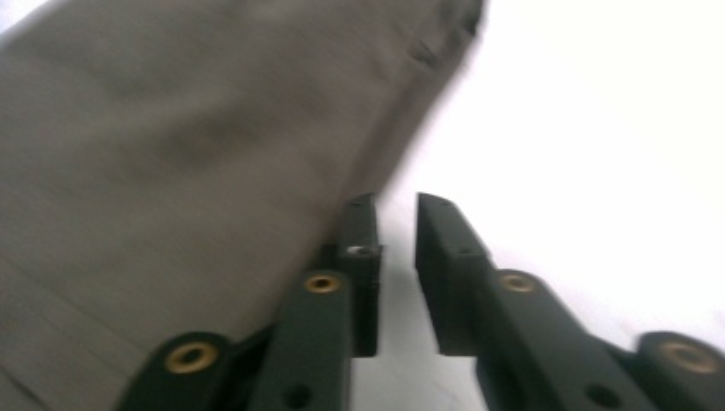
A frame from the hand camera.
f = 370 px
> As seen in the photo, which lies farther from the camera: the point at (276, 245) or the cloth at (187, 154)?
The cloth at (187, 154) is further.
> If I'm looking through this camera, how far away is the point at (530, 206), in cm?
Looks like 14.1 cm.
> camera distance: the point at (211, 161) less than the point at (144, 281)? Return a boolean.
False
> Depth of the point at (472, 324) from the viewer, in cm?
Its depth is about 7.6 cm.
